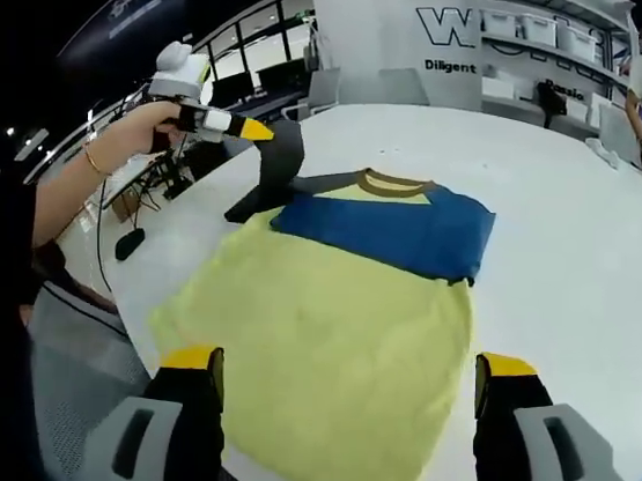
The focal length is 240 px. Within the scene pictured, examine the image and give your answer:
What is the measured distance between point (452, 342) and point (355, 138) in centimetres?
58.1

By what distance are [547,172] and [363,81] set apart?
241.7 centimetres

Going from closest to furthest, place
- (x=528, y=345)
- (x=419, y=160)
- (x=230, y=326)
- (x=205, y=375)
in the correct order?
(x=205, y=375) → (x=528, y=345) → (x=230, y=326) → (x=419, y=160)

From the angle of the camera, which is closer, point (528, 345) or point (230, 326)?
point (528, 345)

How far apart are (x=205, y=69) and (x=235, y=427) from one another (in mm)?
384

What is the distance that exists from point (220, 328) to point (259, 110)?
2.257 meters

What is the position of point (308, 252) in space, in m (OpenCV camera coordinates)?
(-0.016, 0.016, 0.311)

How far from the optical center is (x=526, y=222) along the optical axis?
261 mm

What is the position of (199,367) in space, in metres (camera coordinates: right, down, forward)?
(-0.051, 0.052, 0.082)

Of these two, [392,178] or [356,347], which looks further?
[392,178]

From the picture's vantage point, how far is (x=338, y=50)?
6.539 ft

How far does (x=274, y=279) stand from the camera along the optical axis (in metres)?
0.289

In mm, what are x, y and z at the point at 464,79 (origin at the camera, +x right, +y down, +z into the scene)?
(1382, -1640, 1729)

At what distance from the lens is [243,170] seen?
609 millimetres

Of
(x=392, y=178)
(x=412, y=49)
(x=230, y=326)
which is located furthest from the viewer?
(x=412, y=49)

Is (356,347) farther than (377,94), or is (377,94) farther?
(377,94)

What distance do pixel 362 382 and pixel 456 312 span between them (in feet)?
0.357

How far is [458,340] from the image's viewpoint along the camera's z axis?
0.179m

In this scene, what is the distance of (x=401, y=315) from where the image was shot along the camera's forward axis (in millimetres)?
216

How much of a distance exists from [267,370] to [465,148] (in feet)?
1.920

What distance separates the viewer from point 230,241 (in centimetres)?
36.4

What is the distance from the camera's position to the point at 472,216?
11.14 inches

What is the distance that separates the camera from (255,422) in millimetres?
163
